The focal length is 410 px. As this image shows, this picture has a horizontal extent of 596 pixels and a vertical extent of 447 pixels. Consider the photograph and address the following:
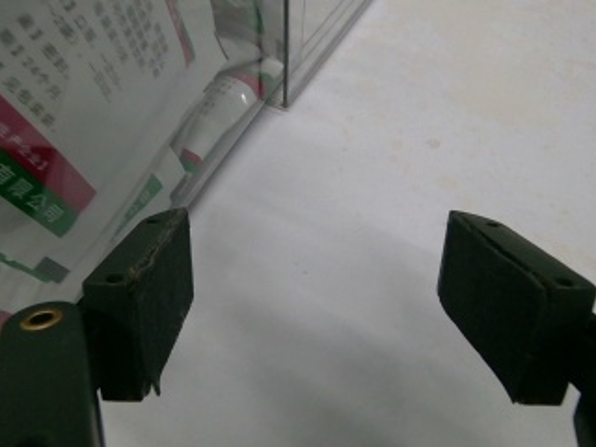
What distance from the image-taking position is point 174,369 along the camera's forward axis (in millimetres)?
119

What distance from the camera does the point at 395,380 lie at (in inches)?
4.74

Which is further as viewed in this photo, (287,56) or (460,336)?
(287,56)

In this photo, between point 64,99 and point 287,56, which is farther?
point 287,56

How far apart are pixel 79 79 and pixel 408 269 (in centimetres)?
11.1

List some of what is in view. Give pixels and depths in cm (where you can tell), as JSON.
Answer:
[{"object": "printed sachets", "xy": [2, 140], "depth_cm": 7.2}, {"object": "clear box", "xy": [298, 56]}]

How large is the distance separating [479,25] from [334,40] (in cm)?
8.3

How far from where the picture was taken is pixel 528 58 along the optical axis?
0.206m

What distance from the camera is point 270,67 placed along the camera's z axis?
0.164 metres

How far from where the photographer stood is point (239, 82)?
0.160 meters

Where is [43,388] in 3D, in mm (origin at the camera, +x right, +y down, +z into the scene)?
(-33, 21, 50)

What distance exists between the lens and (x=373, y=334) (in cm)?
12.8

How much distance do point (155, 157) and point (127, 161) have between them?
12mm

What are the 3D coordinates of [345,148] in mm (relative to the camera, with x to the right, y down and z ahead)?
(20, -31, 169)

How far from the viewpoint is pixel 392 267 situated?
140 millimetres

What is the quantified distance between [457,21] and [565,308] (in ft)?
0.667

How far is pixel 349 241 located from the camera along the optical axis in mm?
145

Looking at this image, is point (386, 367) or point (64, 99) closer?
point (64, 99)
